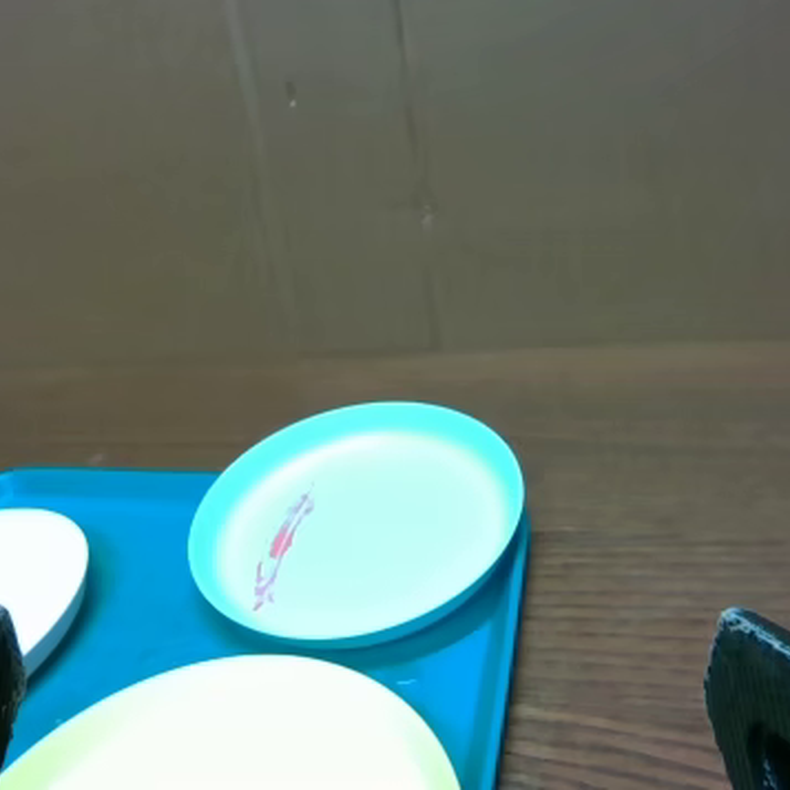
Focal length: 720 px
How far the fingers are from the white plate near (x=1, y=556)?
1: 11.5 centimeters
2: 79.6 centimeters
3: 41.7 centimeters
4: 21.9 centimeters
3
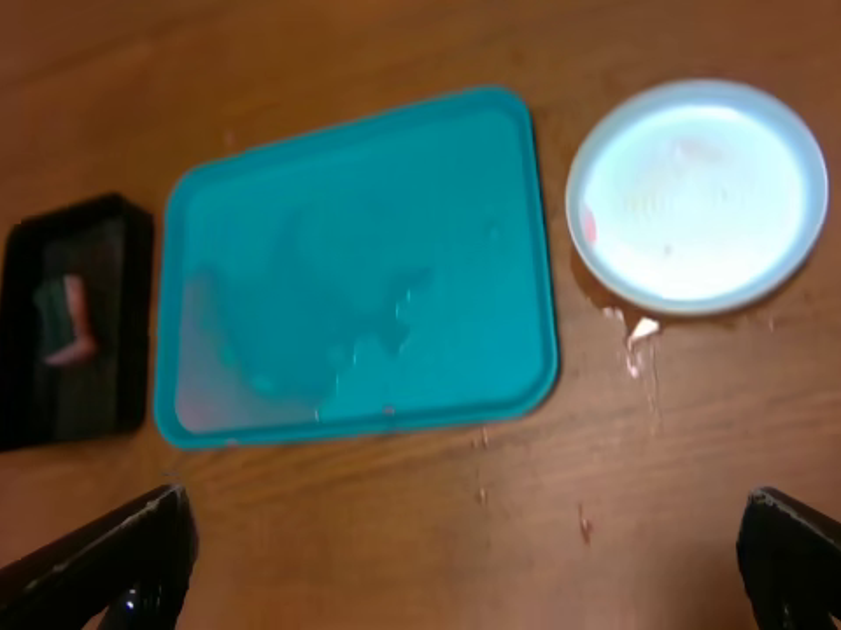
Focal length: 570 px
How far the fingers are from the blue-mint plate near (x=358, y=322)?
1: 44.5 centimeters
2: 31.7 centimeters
1
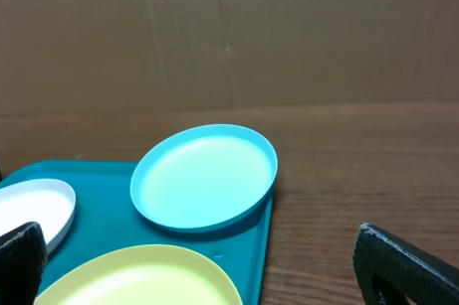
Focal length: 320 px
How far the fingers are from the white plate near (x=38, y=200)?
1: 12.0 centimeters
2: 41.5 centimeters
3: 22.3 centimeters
2
